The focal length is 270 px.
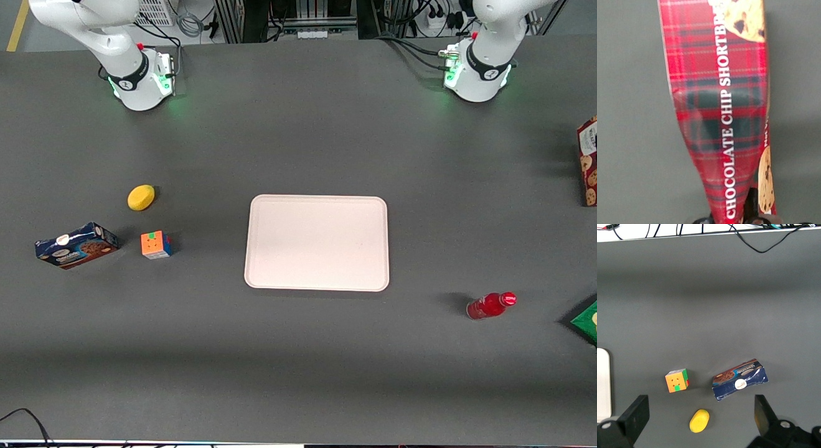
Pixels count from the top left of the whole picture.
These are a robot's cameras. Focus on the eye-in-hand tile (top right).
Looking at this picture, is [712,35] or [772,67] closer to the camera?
[712,35]

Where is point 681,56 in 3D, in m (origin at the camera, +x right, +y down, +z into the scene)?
(-0.009, -0.019, 0.094)

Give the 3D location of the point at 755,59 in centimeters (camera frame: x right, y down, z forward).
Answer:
(1.6, -1.8, 9.1)

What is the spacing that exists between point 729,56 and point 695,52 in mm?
11

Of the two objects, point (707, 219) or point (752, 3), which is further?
point (707, 219)

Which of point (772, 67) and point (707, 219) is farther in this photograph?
point (772, 67)

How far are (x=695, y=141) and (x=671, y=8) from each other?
45 mm

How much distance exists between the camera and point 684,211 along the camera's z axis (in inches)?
9.42

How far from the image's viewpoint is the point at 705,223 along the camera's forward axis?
11.9cm

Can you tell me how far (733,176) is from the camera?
0.100m

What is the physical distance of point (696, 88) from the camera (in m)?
0.095

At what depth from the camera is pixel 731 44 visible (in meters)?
0.090

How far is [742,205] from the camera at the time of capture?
0.345ft

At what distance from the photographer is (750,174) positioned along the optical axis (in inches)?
4.02

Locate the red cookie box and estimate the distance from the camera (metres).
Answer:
[720,89], 0.094 metres

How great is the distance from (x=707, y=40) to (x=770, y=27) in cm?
11.3

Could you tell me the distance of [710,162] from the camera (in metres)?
0.100

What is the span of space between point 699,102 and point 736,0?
0.117 ft
